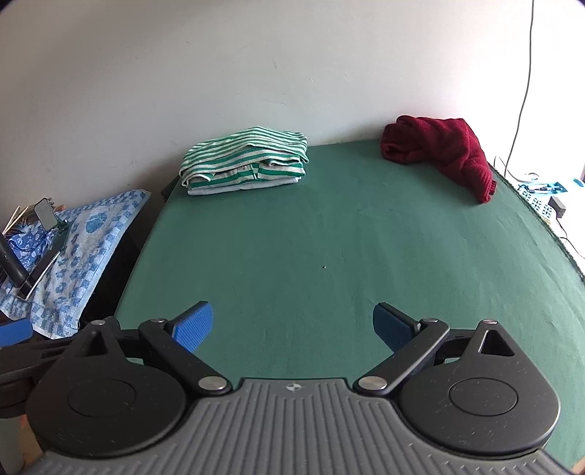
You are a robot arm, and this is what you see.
From the lens, the spot at pixel (267,353) is about 28.0 centimetres away.
From the lens, the spot at pixel (203,391) is about 5.3 centimetres away.
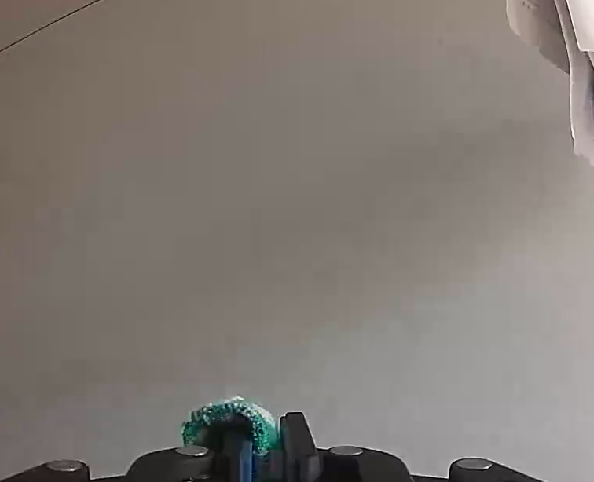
From the lens, the spot at pixel (397,76) is about 83.8 centimetres away.
From the lens, the spot at pixel (445,7) is about 82.0 centimetres away.
